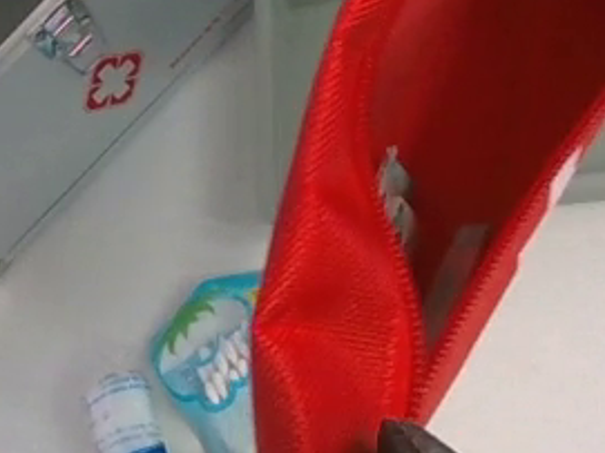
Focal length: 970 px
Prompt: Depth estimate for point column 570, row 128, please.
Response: approx. 19.5 cm

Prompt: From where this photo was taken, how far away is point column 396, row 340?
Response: approx. 16.1 cm

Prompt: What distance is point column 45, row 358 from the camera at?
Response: approx. 50.0 cm

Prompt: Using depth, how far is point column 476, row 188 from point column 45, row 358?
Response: approx. 35.3 cm

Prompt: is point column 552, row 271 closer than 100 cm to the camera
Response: yes

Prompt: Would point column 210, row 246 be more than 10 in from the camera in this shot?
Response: yes

